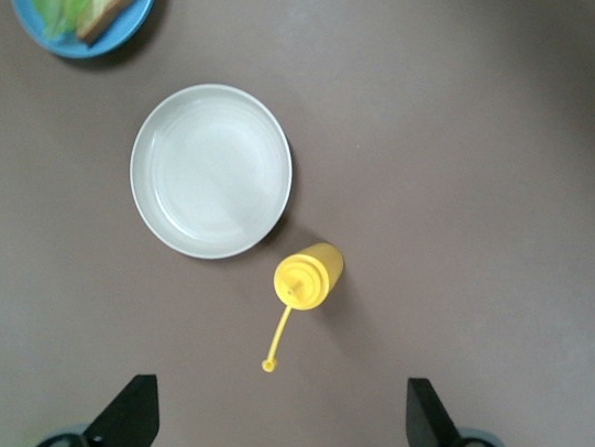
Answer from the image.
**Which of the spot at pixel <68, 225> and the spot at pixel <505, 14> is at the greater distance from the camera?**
the spot at pixel <68, 225>

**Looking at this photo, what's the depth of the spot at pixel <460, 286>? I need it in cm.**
46.2 cm

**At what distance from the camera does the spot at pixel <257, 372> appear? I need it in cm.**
51.9 cm

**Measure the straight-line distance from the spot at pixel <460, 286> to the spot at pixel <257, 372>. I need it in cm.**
26.1 cm

